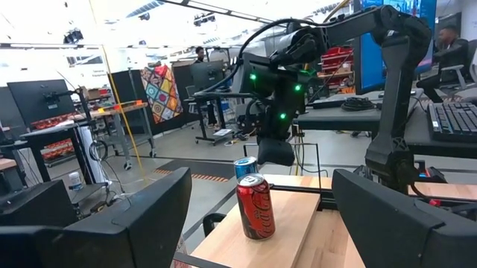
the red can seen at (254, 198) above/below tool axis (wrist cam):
down: 20.9 centimetres
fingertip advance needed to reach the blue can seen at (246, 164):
38.6 centimetres
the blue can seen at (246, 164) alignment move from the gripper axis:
right: 0.1 centimetres; down: 18.6 centimetres
